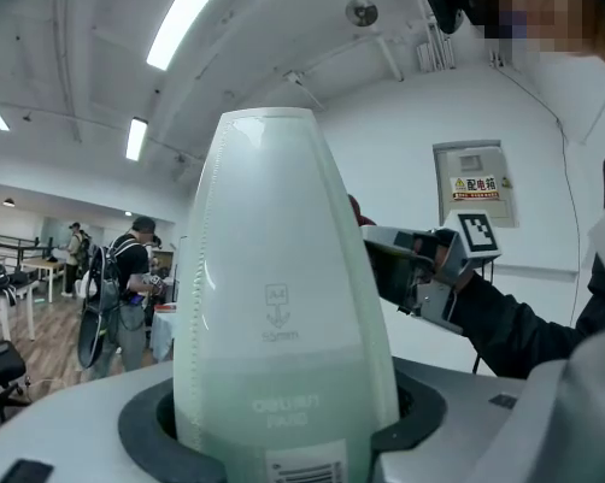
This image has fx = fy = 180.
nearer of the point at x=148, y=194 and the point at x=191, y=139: The point at x=191, y=139.
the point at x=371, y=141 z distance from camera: 4.5 ft.
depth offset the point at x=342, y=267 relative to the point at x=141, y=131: -5.3 ft.
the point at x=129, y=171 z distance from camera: 9.3 ft.
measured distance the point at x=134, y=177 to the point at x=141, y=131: 6.4 ft.
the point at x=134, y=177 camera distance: 9.6 ft.
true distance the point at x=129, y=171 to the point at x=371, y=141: 14.6 ft.
